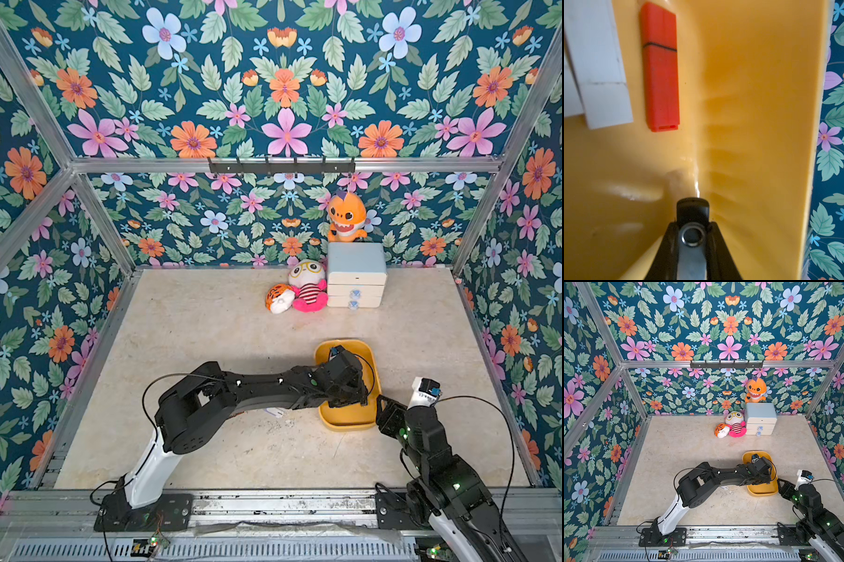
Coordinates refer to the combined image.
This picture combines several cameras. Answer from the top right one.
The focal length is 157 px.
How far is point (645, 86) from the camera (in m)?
0.079
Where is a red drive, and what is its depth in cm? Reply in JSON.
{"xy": [661, 70], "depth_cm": 8.0}
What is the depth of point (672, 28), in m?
0.081
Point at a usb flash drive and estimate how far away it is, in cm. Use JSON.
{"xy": [662, 84], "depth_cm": 8.1}
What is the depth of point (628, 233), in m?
0.086
